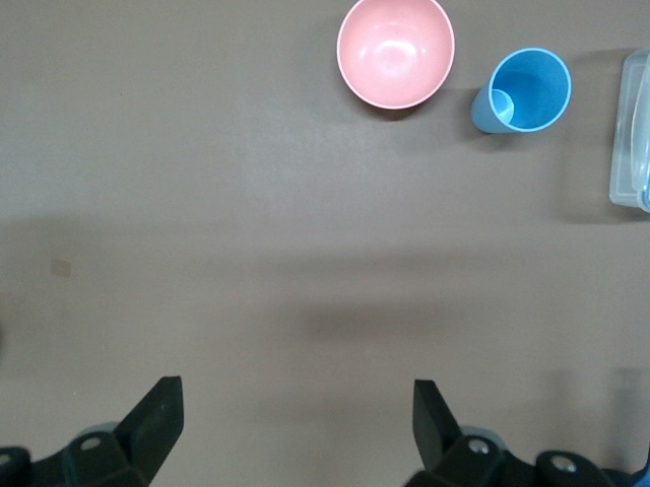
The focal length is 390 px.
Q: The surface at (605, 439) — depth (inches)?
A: About 22.0 in.
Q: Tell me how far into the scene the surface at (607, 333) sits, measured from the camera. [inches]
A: The surface at (607, 333) sits about 21.2 in away.
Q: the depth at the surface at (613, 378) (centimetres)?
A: 54.6 cm.
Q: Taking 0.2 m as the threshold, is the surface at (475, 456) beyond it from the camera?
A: No.
